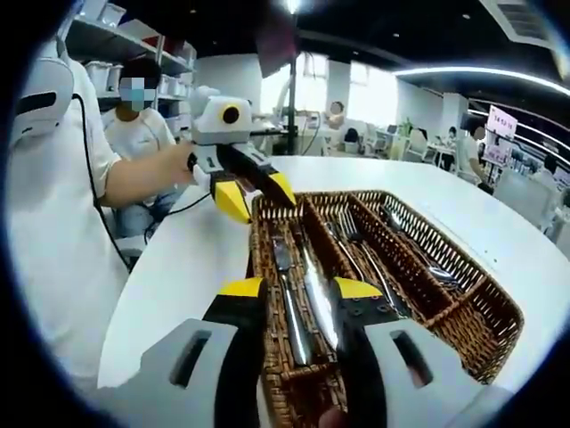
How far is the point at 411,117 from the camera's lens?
348.4 cm

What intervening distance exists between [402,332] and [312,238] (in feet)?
0.667

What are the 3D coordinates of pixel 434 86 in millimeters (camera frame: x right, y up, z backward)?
(3524, 2890, -3165)

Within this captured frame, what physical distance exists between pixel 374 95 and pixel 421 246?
407.3cm

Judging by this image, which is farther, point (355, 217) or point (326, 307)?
point (355, 217)

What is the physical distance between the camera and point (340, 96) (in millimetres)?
3227

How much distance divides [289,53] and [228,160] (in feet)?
2.293

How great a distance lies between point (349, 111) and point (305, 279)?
3.803m

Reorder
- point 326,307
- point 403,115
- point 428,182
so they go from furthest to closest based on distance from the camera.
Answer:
point 403,115, point 428,182, point 326,307

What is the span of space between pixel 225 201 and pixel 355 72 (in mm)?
4110

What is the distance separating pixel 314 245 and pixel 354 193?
4.70 inches

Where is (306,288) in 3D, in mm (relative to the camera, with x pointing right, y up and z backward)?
(12, -94, -188)

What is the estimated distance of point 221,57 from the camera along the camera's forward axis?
263.5 cm

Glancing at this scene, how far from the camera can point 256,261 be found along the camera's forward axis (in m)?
0.166

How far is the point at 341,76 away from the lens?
10.131 feet

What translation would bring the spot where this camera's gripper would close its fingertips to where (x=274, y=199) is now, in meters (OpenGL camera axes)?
(-0.034, 0.057, -0.078)

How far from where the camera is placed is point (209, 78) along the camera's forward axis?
2.758 m

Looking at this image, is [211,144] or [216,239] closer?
[211,144]

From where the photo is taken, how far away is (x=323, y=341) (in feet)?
0.441

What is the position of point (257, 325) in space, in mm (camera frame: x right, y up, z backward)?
(-17, -57, -72)

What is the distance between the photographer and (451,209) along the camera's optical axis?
0.376m

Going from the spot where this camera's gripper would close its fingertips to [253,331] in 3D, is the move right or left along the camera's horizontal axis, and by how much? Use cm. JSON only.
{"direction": "left", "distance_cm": 3.0}

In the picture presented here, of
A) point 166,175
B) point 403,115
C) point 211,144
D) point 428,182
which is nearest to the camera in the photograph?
point 211,144

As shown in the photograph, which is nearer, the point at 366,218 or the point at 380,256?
the point at 380,256

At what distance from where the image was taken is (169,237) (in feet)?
0.814

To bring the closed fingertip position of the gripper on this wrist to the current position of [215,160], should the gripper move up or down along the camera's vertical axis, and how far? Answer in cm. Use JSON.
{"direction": "up", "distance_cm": 10.3}

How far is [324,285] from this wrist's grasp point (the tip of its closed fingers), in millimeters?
76
